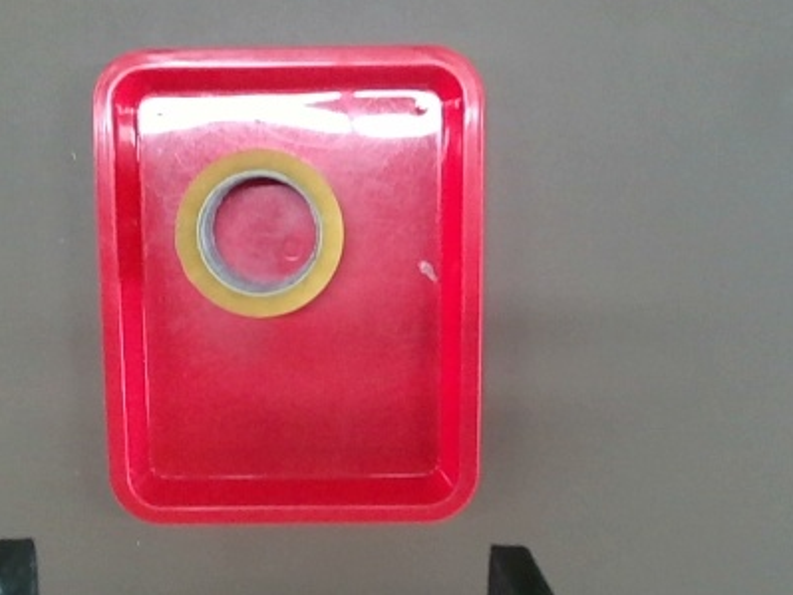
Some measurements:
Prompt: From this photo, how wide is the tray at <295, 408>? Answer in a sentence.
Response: Edge to edge, the tray at <295, 408> spans 266 mm.

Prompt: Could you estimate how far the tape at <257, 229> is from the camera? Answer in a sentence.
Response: Seen from the camera, the tape at <257, 229> lies at a depth of 558 mm.

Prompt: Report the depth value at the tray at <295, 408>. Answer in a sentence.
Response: Looking through the camera, the tray at <295, 408> is about 573 mm away.

